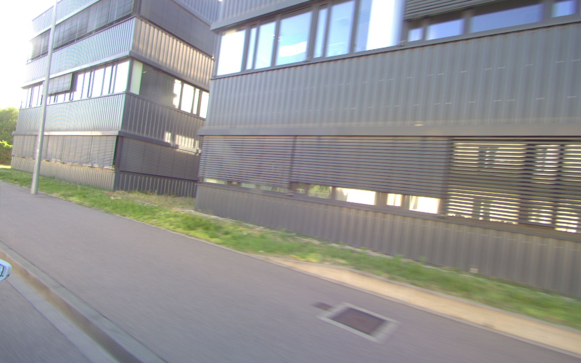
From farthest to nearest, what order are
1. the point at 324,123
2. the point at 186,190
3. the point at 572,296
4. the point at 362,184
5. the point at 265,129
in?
the point at 186,190 → the point at 265,129 → the point at 324,123 → the point at 362,184 → the point at 572,296

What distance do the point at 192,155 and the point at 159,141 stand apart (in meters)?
2.13

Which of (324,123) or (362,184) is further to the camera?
(324,123)

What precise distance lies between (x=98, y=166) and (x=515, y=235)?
1623 centimetres

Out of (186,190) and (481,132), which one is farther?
(186,190)

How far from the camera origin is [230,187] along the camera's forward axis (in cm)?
947

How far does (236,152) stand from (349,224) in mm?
4184

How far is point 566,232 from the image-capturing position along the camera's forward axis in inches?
195

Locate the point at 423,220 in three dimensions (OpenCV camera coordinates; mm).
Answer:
(2722, 616, 6167)

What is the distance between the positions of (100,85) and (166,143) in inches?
175

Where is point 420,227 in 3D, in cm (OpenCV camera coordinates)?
(266, 76, 616)

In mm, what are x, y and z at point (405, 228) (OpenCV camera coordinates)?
(2405, 795, 6322)

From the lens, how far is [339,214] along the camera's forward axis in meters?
7.26

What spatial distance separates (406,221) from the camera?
633cm

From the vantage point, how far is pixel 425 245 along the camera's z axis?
240 inches

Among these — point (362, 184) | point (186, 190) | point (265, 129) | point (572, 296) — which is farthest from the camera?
point (186, 190)

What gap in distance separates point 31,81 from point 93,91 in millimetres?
10014

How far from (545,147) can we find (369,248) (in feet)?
11.9

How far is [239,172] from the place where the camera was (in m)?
9.14

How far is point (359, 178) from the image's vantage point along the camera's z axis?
689 centimetres

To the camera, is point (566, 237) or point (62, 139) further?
point (62, 139)

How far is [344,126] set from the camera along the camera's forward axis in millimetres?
7340

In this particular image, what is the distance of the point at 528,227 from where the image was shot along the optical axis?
17.2 ft
